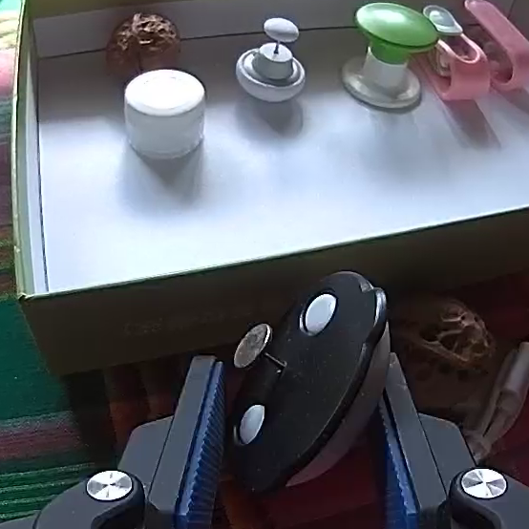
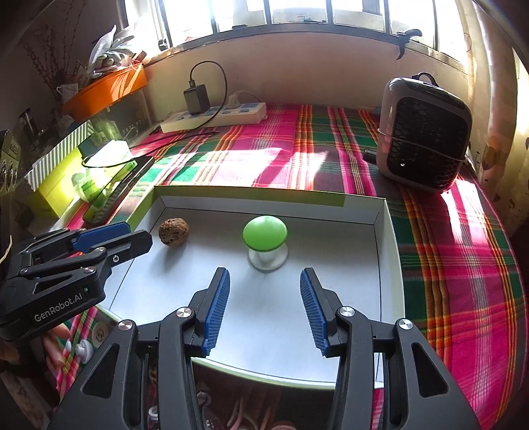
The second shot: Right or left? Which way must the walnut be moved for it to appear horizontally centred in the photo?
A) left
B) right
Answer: B
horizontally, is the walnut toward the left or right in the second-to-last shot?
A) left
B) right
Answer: A
